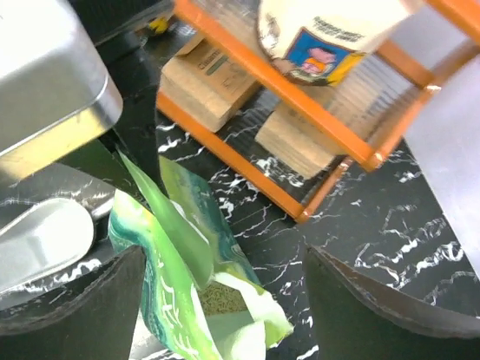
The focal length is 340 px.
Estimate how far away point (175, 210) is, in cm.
21.6
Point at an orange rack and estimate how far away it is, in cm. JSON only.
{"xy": [369, 147], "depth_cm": 35.0}
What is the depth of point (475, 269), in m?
0.517
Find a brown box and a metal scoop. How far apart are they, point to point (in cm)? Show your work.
Brown box: at (201, 80), depth ≈ 42.9 cm
Metal scoop: at (50, 236), depth ≈ 42.3 cm
Difference across the image ≈ 27.3 cm
Depth difference = 42.9 - 42.3 = 0.6 cm
Total distance = √(difference across the image² + depth difference²) = √(27.3² + 0.6²) = 27.3 cm
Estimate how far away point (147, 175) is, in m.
0.181
